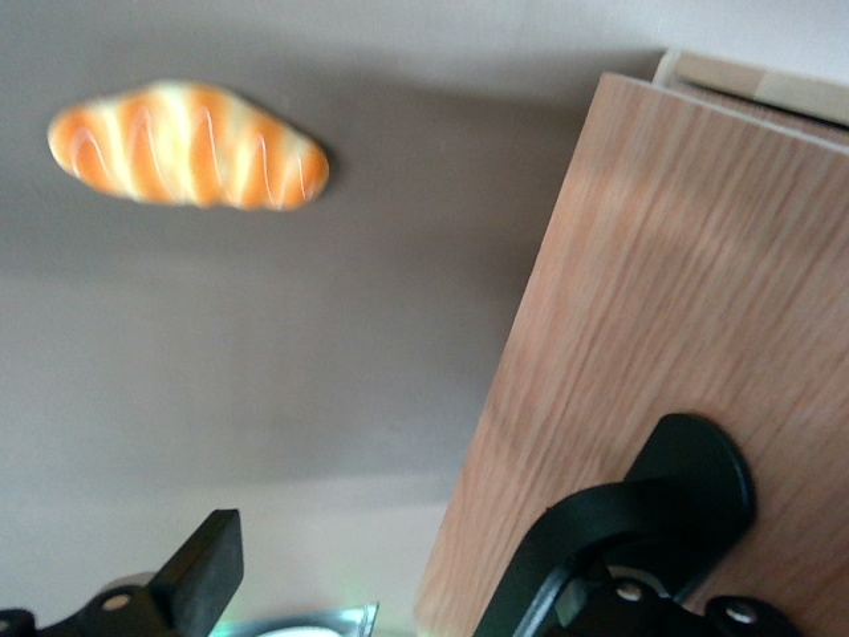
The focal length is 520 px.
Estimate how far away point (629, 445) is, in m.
0.149
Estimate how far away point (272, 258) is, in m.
0.341
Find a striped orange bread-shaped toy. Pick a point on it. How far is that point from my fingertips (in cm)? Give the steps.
Where the fingertips would meet: at (390, 491), depth ≈ 16.3 cm
Striped orange bread-shaped toy: at (169, 142), depth ≈ 25.5 cm
Forward = object depth − fingertip depth = 25.5 − 16.3 = 9.2 cm
Right of the fingertips ≈ -11.7 cm
Down from the fingertips ≈ -14.4 cm
Straight-line distance = √(forward² + right² + down²) = √(9.2² + (-11.7)² + (-14.4)²) = 20.7 cm
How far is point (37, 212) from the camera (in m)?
0.291
